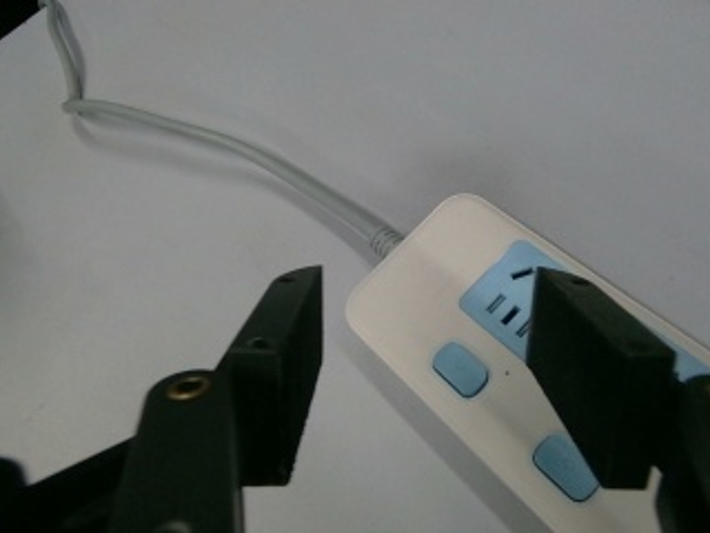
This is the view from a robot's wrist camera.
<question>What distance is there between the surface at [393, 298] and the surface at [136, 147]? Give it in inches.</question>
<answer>Approx. 8.4 inches.</answer>
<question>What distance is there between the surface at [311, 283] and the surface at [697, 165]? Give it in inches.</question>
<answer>Approx. 7.2 inches.</answer>
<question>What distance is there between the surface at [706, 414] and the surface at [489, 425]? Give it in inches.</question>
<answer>Approx. 3.7 inches.</answer>
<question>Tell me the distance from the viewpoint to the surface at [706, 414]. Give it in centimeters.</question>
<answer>Approx. 6.0 centimeters.</answer>
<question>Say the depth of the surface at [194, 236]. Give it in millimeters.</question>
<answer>Approx. 257 millimeters.</answer>
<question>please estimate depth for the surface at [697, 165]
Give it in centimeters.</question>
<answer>Approx. 19.1 centimeters.</answer>
